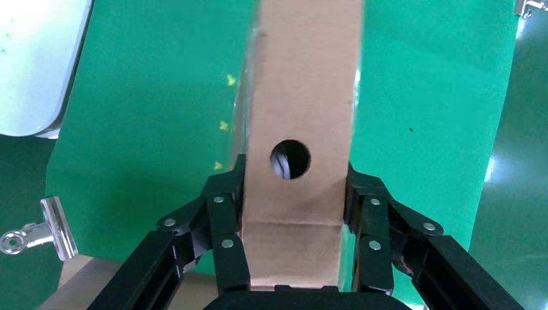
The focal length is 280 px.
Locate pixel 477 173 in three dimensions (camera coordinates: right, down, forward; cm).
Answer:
(27.3, 2.1, 37.8)

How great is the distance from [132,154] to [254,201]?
24.7 centimetres

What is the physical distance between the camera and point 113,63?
32.3cm

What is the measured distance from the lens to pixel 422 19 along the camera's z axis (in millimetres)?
366

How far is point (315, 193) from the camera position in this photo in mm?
139

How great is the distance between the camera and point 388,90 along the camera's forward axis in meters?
0.36

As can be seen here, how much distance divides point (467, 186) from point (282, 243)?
34.8cm

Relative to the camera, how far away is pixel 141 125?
32.7 cm

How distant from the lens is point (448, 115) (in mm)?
371

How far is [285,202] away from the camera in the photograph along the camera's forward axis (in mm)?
138

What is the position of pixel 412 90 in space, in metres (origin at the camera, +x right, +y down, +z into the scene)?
(0.178, -0.089, 0.365)

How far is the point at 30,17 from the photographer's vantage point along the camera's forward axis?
318mm

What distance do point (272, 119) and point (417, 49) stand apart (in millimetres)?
318

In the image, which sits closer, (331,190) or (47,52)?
(331,190)

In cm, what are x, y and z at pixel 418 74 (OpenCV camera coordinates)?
(18.6, -10.9, 36.6)

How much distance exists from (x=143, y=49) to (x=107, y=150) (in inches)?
4.90

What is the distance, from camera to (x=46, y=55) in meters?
0.32

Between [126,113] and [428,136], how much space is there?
376mm

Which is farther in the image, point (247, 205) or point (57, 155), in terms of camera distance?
point (57, 155)

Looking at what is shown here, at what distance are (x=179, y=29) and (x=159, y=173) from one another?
172 millimetres

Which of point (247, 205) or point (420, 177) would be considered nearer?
point (247, 205)
